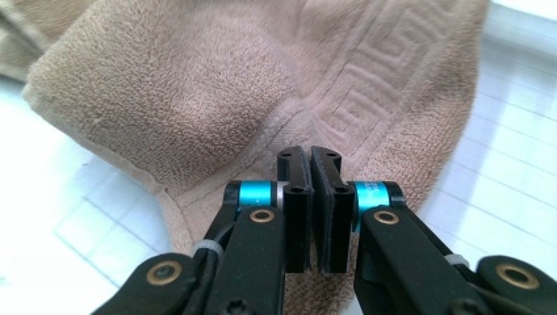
How much distance separates the camera from the spot at pixel (414, 223)? Answer in cm. Roughly is fine.
About 7 cm
depth of the spot at pixel (107, 264)
Answer in cm. Roughly is fine.
About 13 cm
How far is the spot at pixel (97, 242) from me, looking through this camera? Answer in cm. Roughly is fine.
About 13 cm
depth from camera for the spot at pixel (176, 110)
Answer in cm. Roughly is fine.
About 12 cm
